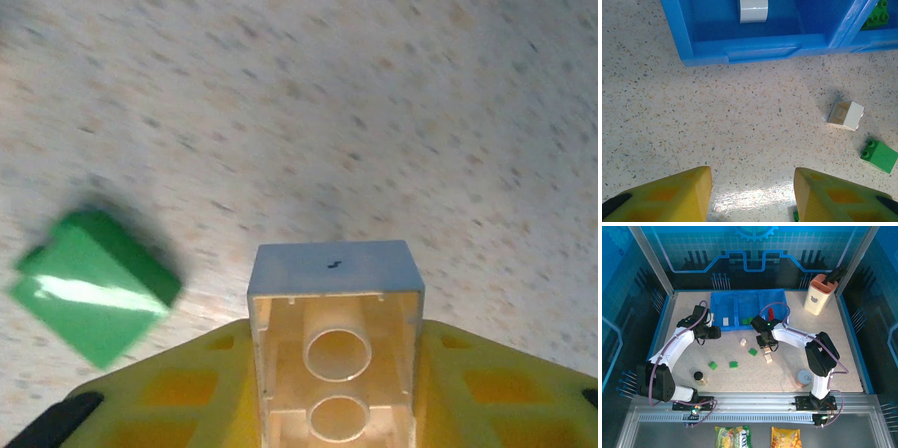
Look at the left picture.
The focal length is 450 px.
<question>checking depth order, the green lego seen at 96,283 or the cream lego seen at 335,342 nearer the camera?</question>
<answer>cream lego</answer>
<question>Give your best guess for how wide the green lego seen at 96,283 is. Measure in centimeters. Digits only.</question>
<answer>3.9</answer>
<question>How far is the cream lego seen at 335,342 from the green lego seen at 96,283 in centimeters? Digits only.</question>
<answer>8.4</answer>
